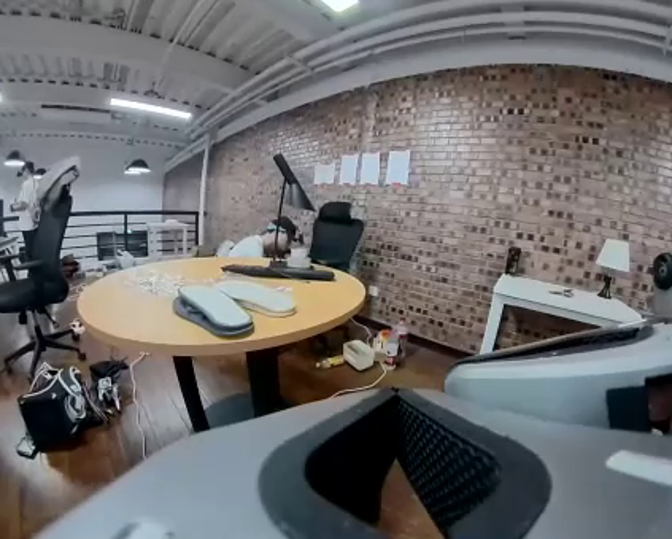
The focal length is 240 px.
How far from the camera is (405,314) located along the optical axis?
2012 millimetres

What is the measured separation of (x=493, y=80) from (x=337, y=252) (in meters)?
1.85

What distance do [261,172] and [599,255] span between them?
12.770 ft

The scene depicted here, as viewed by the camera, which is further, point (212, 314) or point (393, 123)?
point (393, 123)

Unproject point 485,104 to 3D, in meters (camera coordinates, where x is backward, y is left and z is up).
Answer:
(-1.365, -1.055, 1.277)

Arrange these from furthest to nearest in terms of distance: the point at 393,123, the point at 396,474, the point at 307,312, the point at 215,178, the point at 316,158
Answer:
the point at 215,178
the point at 316,158
the point at 393,123
the point at 396,474
the point at 307,312

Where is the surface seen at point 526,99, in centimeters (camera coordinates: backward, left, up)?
(-115.2, -128.3, 125.7)

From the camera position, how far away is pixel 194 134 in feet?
14.85

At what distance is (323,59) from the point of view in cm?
200.4

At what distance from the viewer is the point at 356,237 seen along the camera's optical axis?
1842 millimetres

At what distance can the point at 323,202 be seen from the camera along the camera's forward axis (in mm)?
2578

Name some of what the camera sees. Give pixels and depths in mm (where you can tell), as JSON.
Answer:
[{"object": "wheeled office chair", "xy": [38, 282]}, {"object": "exposed brick wall", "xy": [553, 175], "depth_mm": 1119}]

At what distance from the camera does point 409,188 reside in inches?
74.20

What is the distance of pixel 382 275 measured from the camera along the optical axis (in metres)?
2.14

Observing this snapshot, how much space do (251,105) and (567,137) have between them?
4.21 meters

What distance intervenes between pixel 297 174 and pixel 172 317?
2616 mm

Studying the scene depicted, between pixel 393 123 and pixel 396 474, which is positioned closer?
pixel 396 474

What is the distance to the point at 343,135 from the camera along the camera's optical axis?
91.12 inches
